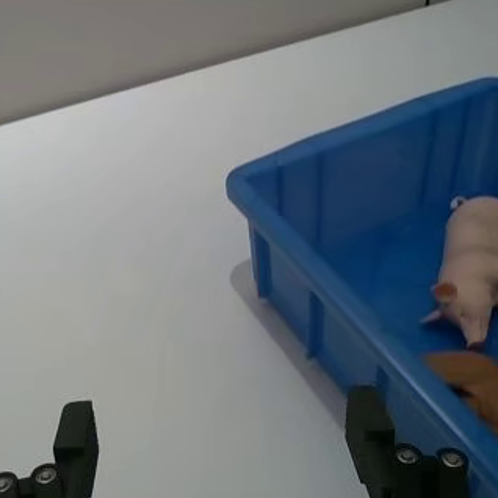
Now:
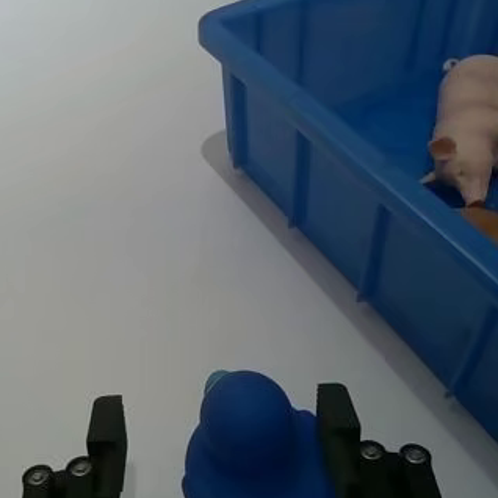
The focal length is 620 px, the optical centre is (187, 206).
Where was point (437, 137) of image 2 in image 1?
[441, 280]
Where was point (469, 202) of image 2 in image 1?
[469, 343]
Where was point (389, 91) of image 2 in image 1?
[401, 223]
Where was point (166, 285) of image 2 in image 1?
[196, 412]
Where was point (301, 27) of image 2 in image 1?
[318, 177]
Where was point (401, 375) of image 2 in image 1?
out of view
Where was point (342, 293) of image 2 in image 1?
hidden
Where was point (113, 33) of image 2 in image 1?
[153, 158]
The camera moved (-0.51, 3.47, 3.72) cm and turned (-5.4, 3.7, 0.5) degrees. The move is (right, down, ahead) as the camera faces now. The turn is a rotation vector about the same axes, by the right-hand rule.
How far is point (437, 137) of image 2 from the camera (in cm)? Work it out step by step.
Same point in image 1: (441, 280)
Lens distortion: small
Corrected for the turn = (441, 280) rotated by (5.4, -3.7, -0.5) degrees = (394, 218)
Shift in y = 218 - 137 = 81 px
Pixels from centre = 218 - 206 = 12 px
Depth = (focal length * move down - pixels from centre * move ahead) / shift = (620 * 3.47 - 12 * 3.72) / 81 = (2151.4 - 44.64) / 81 = 2106.76 / 81 = 26.0 cm
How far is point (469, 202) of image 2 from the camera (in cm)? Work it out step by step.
Same point in image 1: (469, 343)
Lens distortion: small
Corrected for the turn = (469, 343) rotated by (5.4, -3.7, -0.5) degrees = (419, 278)
Shift in y = 278 - 202 = 76 px
Pixels from centre = 278 - 206 = 72 px
Depth = (focal length * move down - pixels from centre * move ahead) / shift = (620 * 3.47 - 72 * 3.72) / 76 = (2151.4 - 267.84) / 76 = 1883.56 / 76 = 24.8 cm
